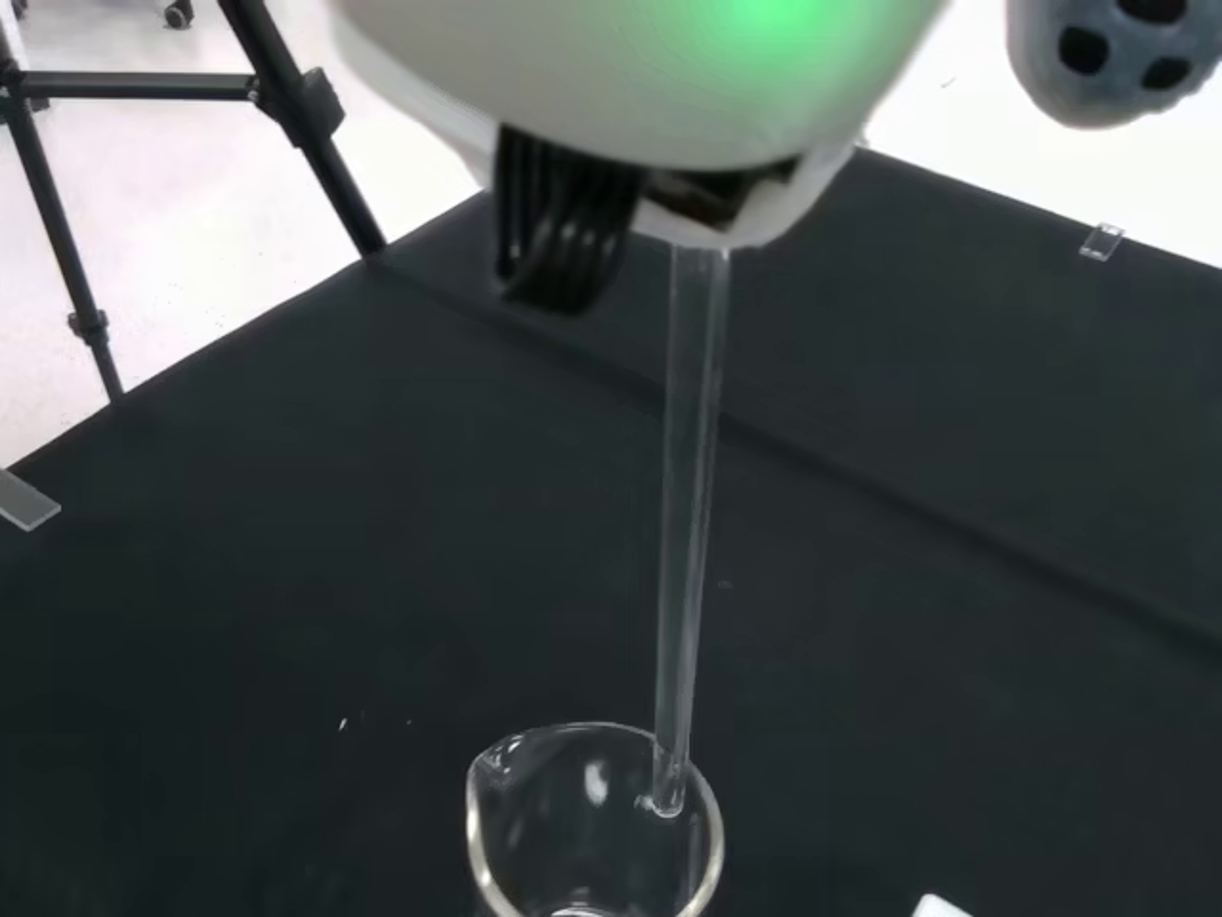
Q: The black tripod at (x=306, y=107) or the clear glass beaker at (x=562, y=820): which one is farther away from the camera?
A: The black tripod.
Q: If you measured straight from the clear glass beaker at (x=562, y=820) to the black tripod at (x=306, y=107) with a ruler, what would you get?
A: 47 cm.
